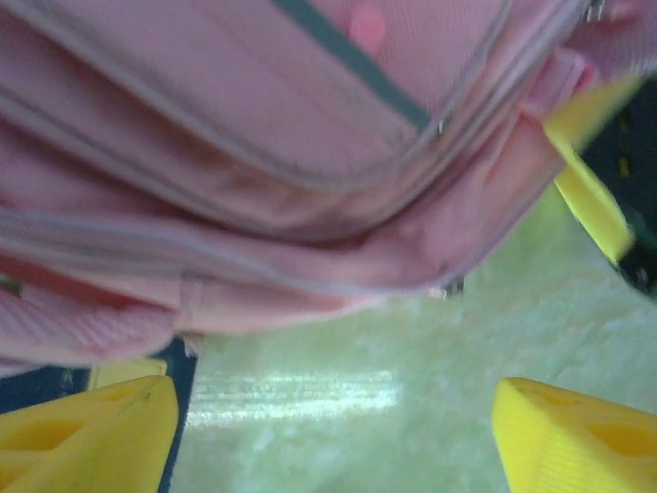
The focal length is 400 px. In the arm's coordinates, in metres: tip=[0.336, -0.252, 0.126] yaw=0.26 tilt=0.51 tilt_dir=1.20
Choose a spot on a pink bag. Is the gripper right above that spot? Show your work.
Pink bag: pixel (233, 166)
Spot straight below the gripper: (285, 311)
Offset right in the image ≈ -0.018 m
Offset up in the image ≈ 0.052 m
Image right, in the arm's axes = (cos(yaw), sin(yaw)) = (cos(0.26), sin(0.26)) = (0.966, 0.257)
Image up, in the arm's axes = (-sin(yaw), cos(yaw)) = (-0.257, 0.966)
Move = offset right × image right + offset up × image up = -0.018 × (0.966, 0.257) + 0.052 × (-0.257, 0.966) = (-0.031, 0.046) m
Target = tip + move = (0.336, -0.252) + (-0.031, 0.046) = (0.305, -0.206) m
Distance to move = √((-0.031)² + 0.046²) = 0.055 m
Lined up (within 0.02 m)? 0.055 ≥ 0.02, so no
